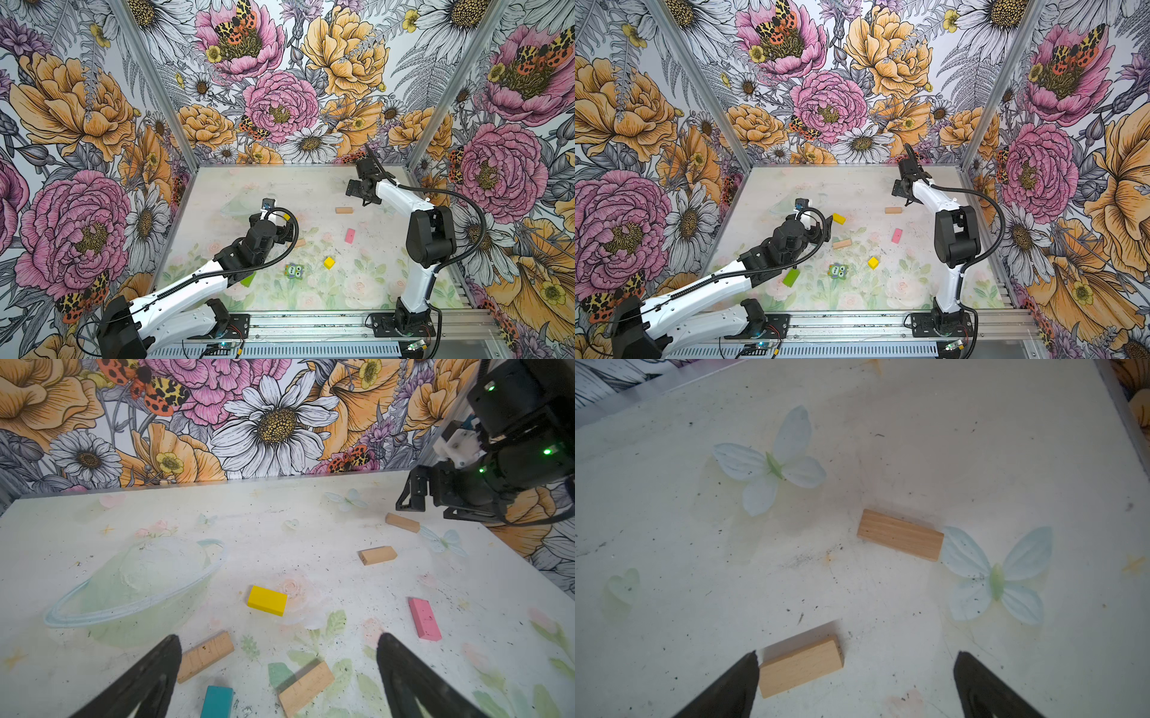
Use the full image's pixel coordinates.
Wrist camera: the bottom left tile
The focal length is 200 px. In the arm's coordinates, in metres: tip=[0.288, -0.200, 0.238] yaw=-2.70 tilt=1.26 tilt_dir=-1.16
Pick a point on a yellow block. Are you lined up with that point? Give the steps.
Yellow block: pixel (266, 601)
Spot straight below the gripper: (260, 712)
Error right in the picture ~ 0.002 m
Error up in the picture ~ 0.131 m
Picture right, in the arm's axes = (cos(yaw), sin(yaw)) = (cos(-2.70), sin(-2.70)) = (-0.904, -0.427)
Picture up, in the arm's axes = (-sin(yaw), cos(yaw)) = (0.427, -0.904)
Move = error right * picture right + error up * picture up = 0.002 * (-0.904, -0.427) + 0.131 * (0.427, -0.904) = (0.054, -0.119) m
Goal = tip + move = (0.288, -0.200) + (0.054, -0.119) = (0.342, -0.319) m
Length of the move = sqrt(0.054**2 + (-0.119)**2) = 0.131 m
Lined up (within 0.02 m)? 0.131 >= 0.02, so no
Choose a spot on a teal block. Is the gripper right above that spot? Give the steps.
Teal block: pixel (216, 701)
Spot straight below the gripper: (260, 712)
Error right in the picture ~ -0.052 m
Error up in the picture ~ 0.008 m
Picture right, in the arm's axes = (cos(yaw), sin(yaw)) = (cos(-2.70), sin(-2.70)) = (-0.904, -0.427)
Picture up, in the arm's axes = (-sin(yaw), cos(yaw)) = (0.427, -0.904)
Move = error right * picture right + error up * picture up = -0.052 * (-0.904, -0.427) + 0.008 * (0.427, -0.904) = (0.050, 0.015) m
Goal = tip + move = (0.288, -0.200) + (0.050, 0.015) = (0.338, -0.185) m
Length of the move = sqrt(0.050**2 + 0.015**2) = 0.052 m
Lined up (within 0.02 m)? 0.052 >= 0.02, so no
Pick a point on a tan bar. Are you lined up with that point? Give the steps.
Tan bar: pixel (206, 655)
Spot straight below the gripper: (260, 712)
Error right in the picture ~ -0.078 m
Error up in the picture ~ 0.055 m
Picture right, in the arm's axes = (cos(yaw), sin(yaw)) = (cos(-2.70), sin(-2.70)) = (-0.904, -0.427)
Picture up, in the arm's axes = (-sin(yaw), cos(yaw)) = (0.427, -0.904)
Move = error right * picture right + error up * picture up = -0.078 * (-0.904, -0.427) + 0.055 * (0.427, -0.904) = (0.094, -0.016) m
Goal = tip + move = (0.288, -0.200) + (0.094, -0.016) = (0.382, -0.216) m
Length of the move = sqrt(0.094**2 + (-0.016)**2) = 0.095 m
Lined up (within 0.02 m)? 0.095 >= 0.02, so no
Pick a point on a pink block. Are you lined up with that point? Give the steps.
Pink block: pixel (424, 619)
Spot straight below the gripper: (260, 712)
Error right in the picture ~ 0.266 m
Error up in the picture ~ 0.109 m
Picture right, in the arm's axes = (cos(yaw), sin(yaw)) = (cos(-2.70), sin(-2.70)) = (-0.904, -0.427)
Picture up, in the arm's axes = (-sin(yaw), cos(yaw)) = (0.427, -0.904)
Move = error right * picture right + error up * picture up = 0.266 * (-0.904, -0.427) + 0.109 * (0.427, -0.904) = (-0.194, -0.212) m
Goal = tip + move = (0.288, -0.200) + (-0.194, -0.212) = (0.094, -0.412) m
Length of the move = sqrt((-0.194)**2 + (-0.212)**2) = 0.287 m
Lined up (within 0.02 m)? 0.287 >= 0.02, so no
